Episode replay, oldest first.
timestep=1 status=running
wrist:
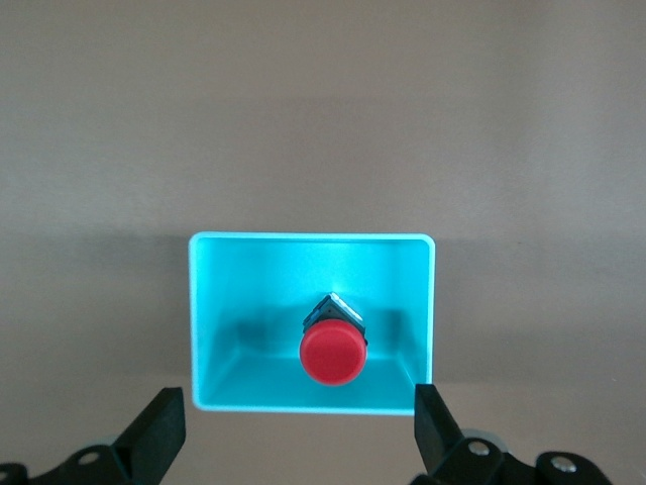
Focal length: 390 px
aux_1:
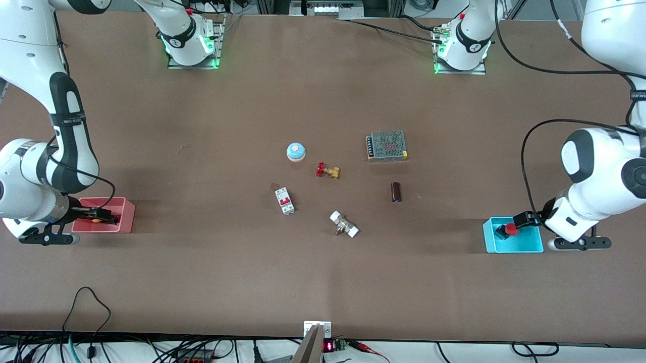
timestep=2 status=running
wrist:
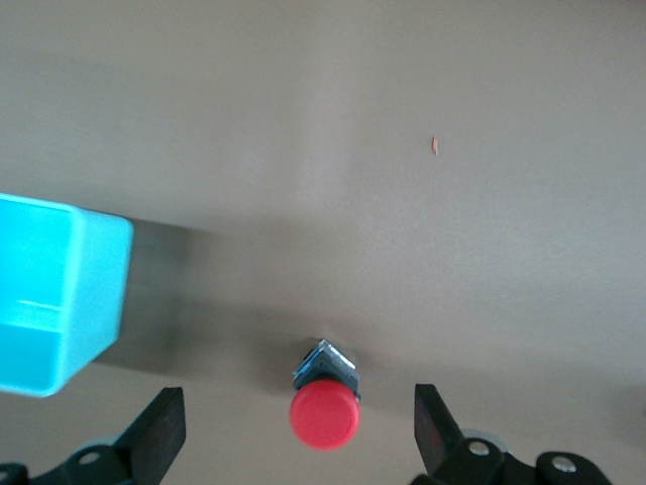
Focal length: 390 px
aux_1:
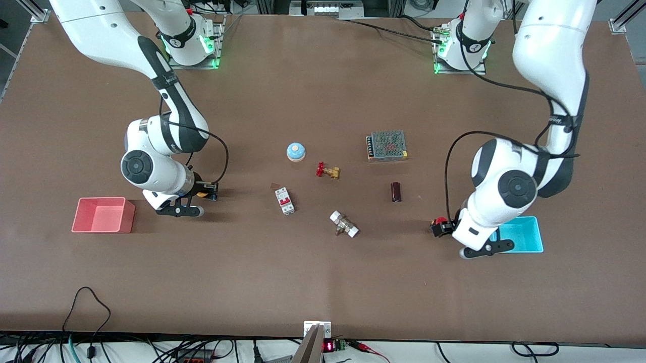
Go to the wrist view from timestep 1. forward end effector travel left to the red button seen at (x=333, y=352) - 0.058 m
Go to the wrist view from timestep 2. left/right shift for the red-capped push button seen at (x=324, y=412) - 0.009 m to the right
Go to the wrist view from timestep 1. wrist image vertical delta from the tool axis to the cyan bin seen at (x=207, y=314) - 0.012 m up
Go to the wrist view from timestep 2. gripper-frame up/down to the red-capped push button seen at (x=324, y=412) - 0.029 m down
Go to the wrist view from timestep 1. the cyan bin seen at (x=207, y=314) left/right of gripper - Left
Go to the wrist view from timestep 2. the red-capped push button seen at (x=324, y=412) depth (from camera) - 0.207 m
